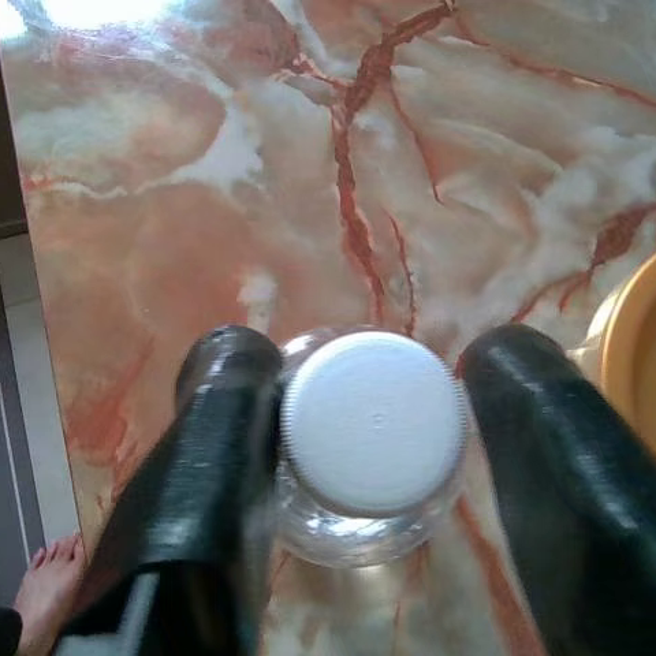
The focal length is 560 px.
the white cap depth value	9 cm
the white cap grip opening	3 cm
